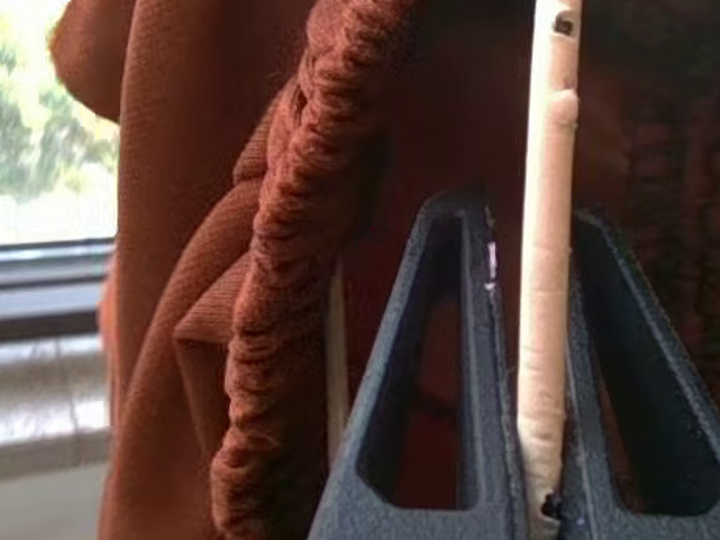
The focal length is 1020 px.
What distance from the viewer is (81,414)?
2.839ft

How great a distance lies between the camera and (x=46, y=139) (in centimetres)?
78.7

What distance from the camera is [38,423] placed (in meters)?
0.850

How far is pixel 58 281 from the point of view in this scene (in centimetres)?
87.3

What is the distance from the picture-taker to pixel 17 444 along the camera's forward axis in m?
0.835

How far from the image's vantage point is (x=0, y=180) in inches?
31.34

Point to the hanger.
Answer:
(553, 53)
